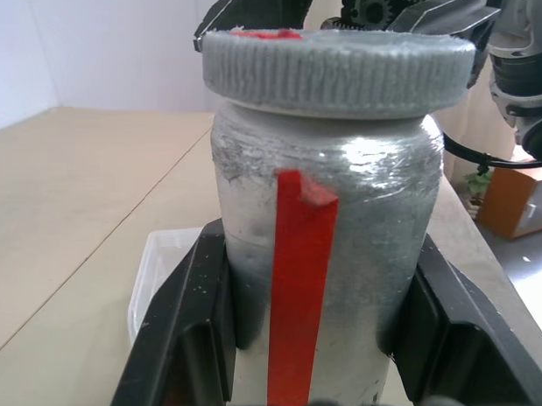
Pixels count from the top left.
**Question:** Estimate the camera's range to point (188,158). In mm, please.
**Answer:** about 541 millimeters

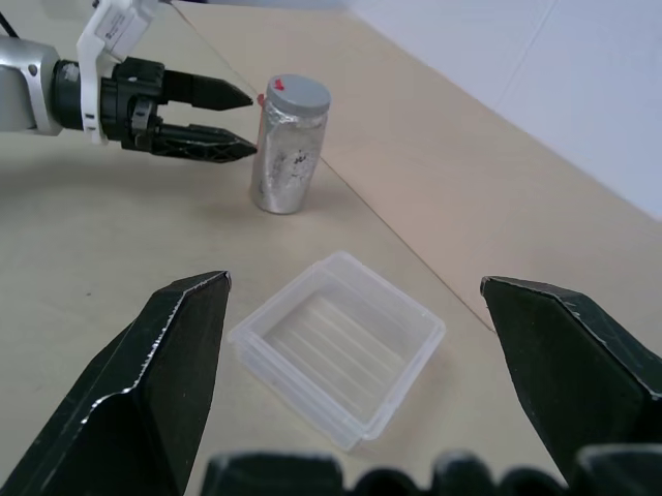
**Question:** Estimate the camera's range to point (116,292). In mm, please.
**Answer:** about 277 millimeters

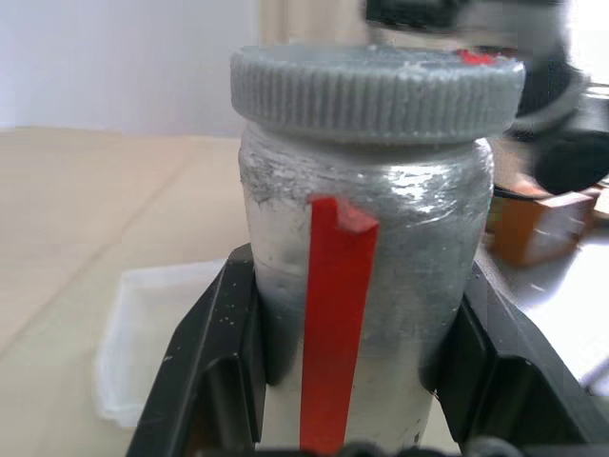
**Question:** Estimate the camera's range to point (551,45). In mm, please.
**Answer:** about 236 millimeters

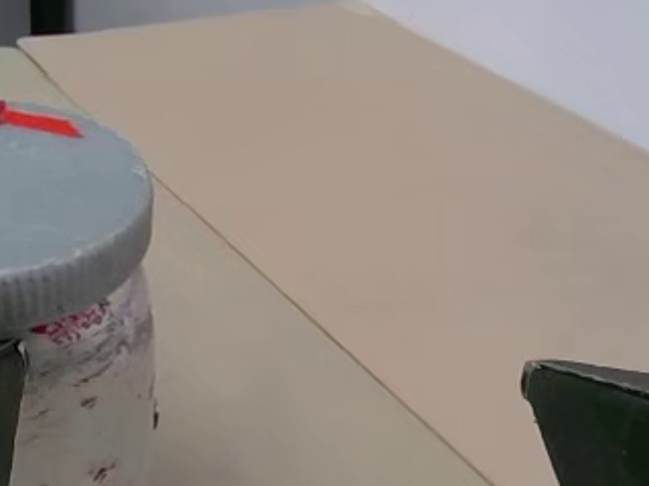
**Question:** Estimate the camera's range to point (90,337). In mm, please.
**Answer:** about 115 millimeters

